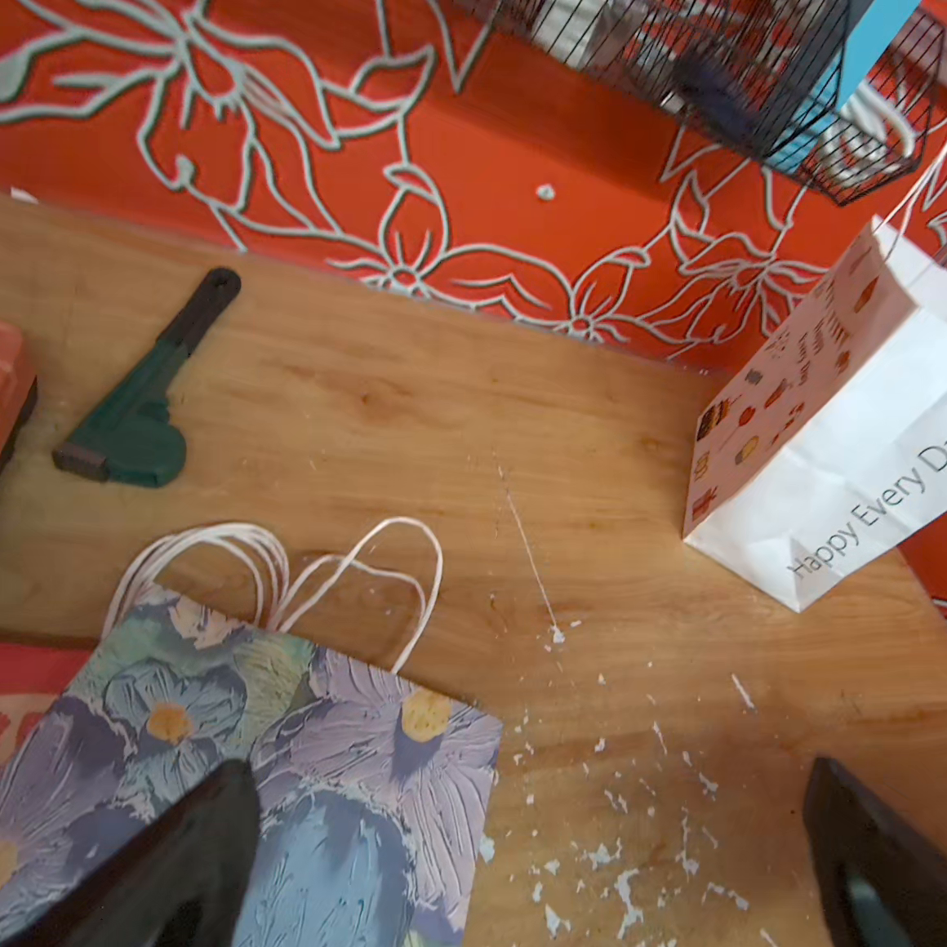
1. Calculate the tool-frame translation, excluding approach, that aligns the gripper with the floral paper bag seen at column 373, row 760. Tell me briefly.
The gripper should go 0.079m to the left and 0.164m down.
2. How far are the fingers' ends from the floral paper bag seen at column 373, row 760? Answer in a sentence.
Distance from the claw tips to the floral paper bag seen at column 373, row 760 is estimated at 0.223m.
